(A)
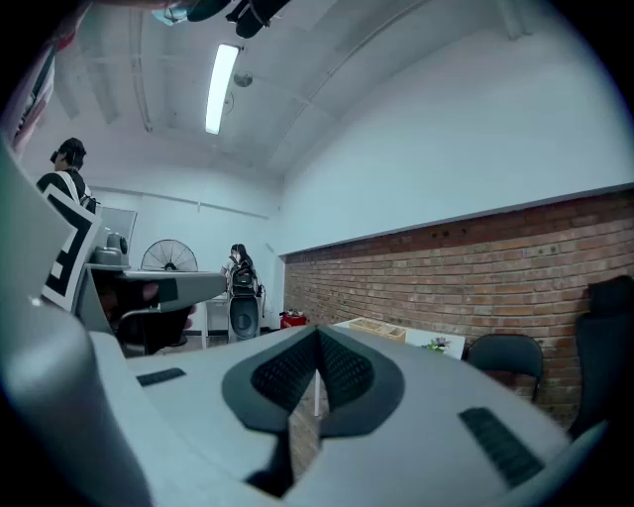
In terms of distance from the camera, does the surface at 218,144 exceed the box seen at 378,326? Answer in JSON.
{"value": true}
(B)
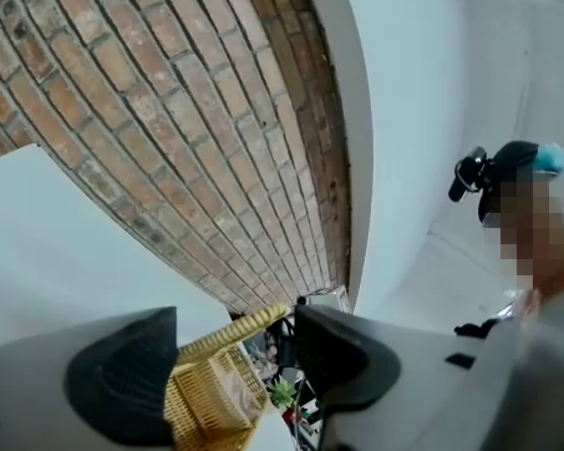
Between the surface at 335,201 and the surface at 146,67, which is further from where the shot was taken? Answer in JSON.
{"value": "surface at 335,201"}
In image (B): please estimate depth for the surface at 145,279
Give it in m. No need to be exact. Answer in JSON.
{"value_m": 0.3}
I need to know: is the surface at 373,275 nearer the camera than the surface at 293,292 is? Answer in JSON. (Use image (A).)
{"value": true}
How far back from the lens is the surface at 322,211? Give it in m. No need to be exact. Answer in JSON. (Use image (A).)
{"value_m": 1.6}
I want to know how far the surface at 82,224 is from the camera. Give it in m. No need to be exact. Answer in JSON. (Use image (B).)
{"value_m": 0.2}
